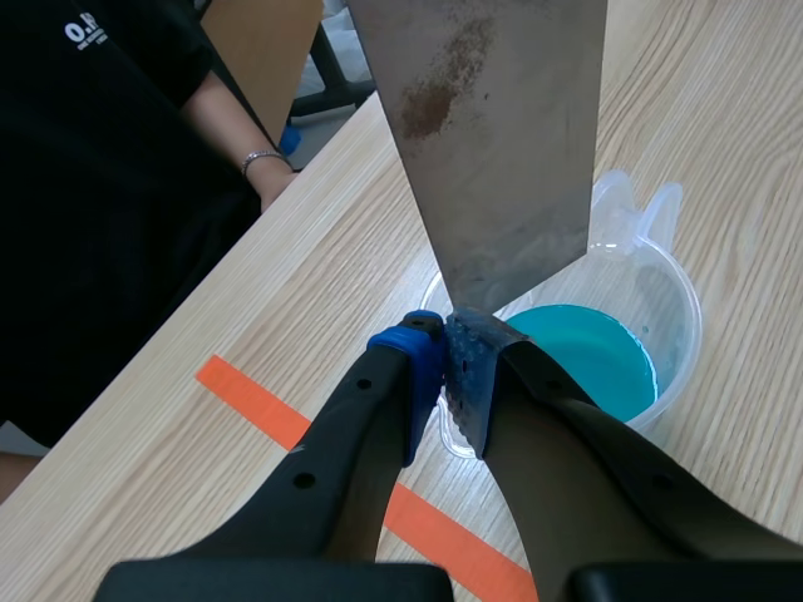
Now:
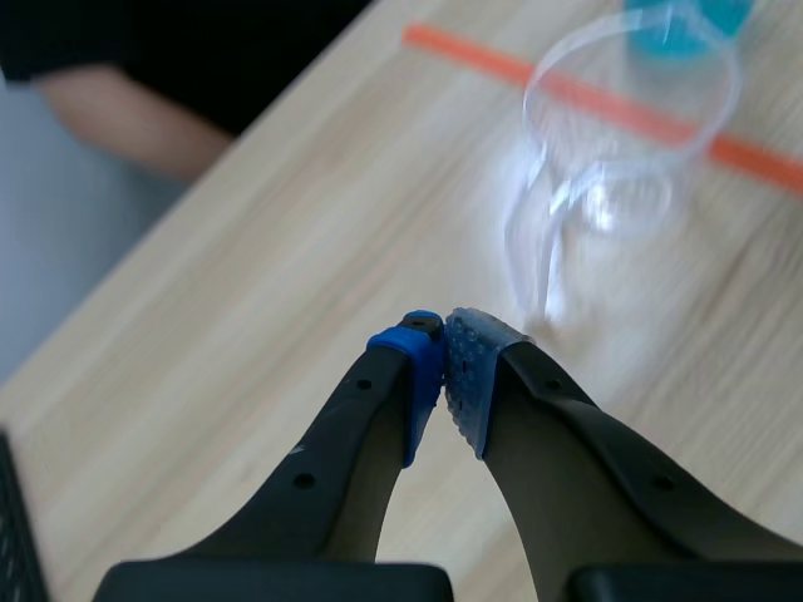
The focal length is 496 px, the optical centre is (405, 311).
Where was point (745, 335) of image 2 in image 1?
out of view
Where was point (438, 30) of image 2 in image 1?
[243, 413]
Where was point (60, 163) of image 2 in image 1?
out of view
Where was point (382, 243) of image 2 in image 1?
out of view
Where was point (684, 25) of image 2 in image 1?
hidden
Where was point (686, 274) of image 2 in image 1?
out of view
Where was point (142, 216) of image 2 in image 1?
out of view
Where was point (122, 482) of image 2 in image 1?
out of view
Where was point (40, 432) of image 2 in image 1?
out of view
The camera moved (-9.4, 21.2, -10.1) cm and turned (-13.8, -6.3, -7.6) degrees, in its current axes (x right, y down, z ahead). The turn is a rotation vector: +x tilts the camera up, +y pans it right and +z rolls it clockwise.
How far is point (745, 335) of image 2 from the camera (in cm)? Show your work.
Same point in image 1: out of view, so can't triangulate
Depth ≈ 24.4 cm
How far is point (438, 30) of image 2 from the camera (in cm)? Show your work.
Same point in image 1: (243, 413)
Lens distortion: small
Without the rotation = (243, 413) rotated by (13.8, 6.3, 7.6) degrees = (300, 273)
Parallax in y = 273 − 30 = 243 px
Pixels from centre = 273 − 311 = -38 px
Depth = (focal length × move down − pixels from centre × move ahead) / parallax = (496 × 21.2 − (-38) × (-10.1)) / 243 = (10515.2 − 383.8) / 243 = 10131.4 / 243 = 41.7 cm
